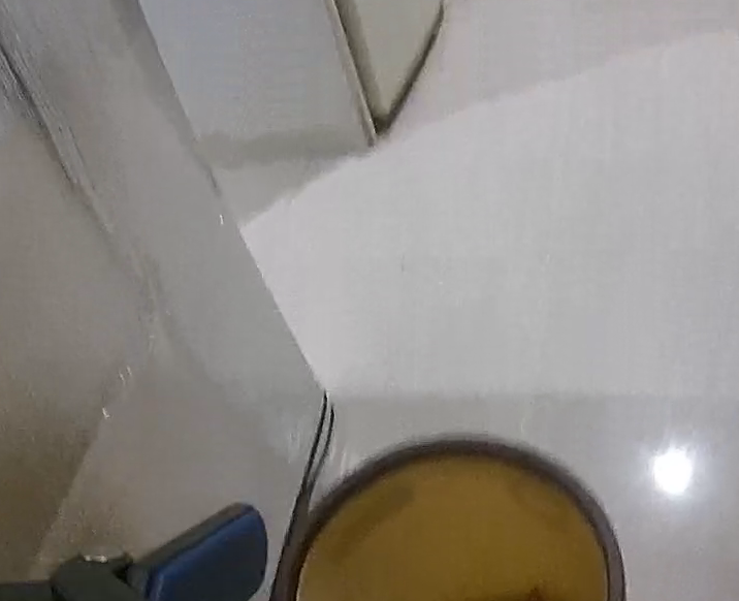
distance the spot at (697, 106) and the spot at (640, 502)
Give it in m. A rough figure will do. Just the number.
0.75
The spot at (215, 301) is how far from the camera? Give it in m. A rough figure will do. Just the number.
0.72
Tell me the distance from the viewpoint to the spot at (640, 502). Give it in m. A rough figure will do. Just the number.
0.76
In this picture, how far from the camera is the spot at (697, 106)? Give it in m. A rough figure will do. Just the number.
1.20
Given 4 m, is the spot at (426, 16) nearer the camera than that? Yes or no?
Yes.
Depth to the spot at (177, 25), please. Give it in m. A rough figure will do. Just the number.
1.26
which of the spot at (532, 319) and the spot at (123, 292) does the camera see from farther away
spot at (532, 319)
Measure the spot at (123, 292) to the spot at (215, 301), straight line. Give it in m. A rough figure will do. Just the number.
0.14
